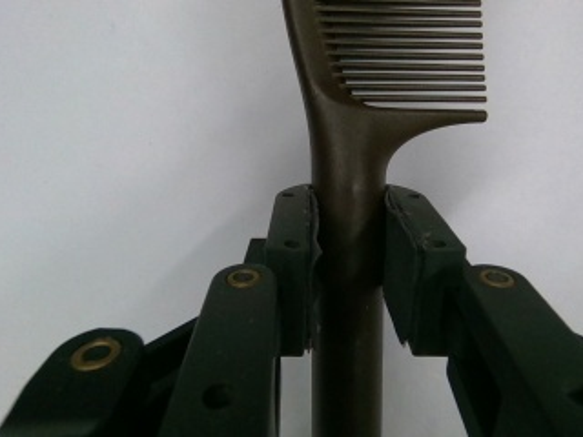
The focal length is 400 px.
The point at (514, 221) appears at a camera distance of 0.137 metres.
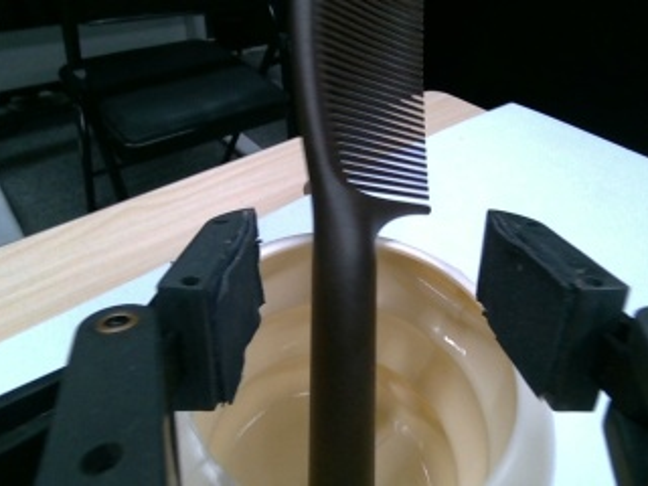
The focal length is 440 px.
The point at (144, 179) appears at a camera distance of 1.393 metres.
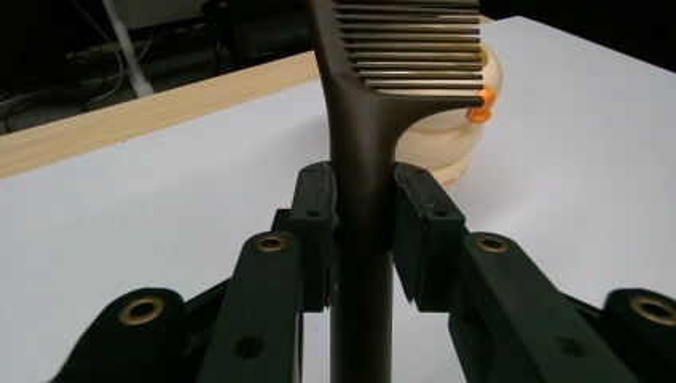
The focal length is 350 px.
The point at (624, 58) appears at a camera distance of 0.461 metres.
